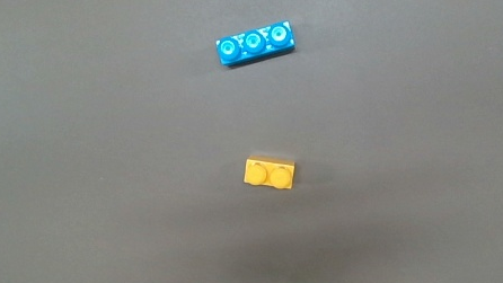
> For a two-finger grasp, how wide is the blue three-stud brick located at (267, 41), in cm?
About 3.4 cm.
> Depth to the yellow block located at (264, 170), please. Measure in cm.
The camera is 56.2 cm from the yellow block located at (264, 170).
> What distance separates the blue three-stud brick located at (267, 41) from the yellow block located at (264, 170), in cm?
Estimated: 16.2 cm.
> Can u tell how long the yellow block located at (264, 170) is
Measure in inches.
Maybe 2.4 in.
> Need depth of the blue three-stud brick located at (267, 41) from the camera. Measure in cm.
That's 53.4 cm.
